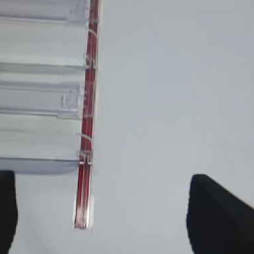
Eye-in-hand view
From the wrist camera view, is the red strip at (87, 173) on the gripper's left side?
yes
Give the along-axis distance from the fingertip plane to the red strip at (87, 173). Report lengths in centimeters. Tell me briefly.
15 centimetres.
